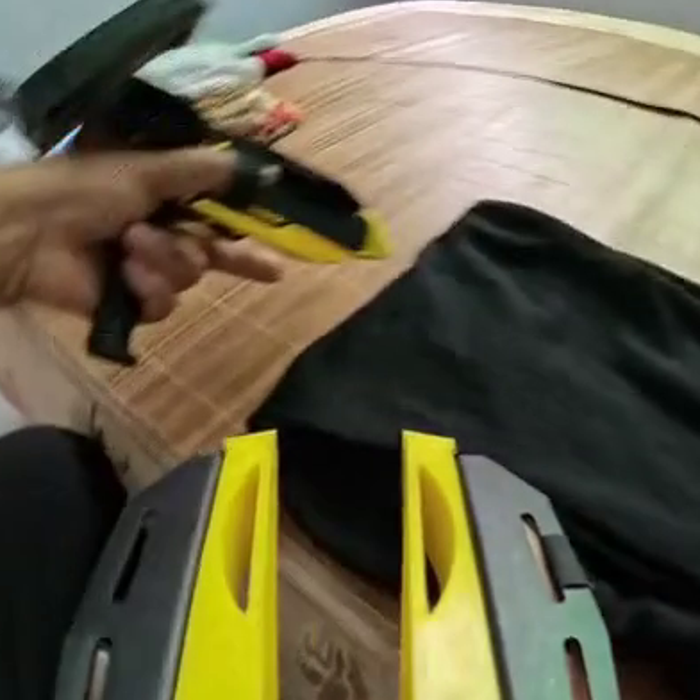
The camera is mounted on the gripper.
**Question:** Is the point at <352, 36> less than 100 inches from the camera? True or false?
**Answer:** true

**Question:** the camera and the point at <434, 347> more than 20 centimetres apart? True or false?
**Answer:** true

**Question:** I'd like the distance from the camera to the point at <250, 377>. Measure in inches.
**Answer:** approx. 14.2 inches

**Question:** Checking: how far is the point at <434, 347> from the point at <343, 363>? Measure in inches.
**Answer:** approx. 2.3 inches

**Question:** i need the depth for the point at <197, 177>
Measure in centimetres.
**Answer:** approx. 21.9 centimetres

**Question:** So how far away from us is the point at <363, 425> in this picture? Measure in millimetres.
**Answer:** approx. 268 millimetres

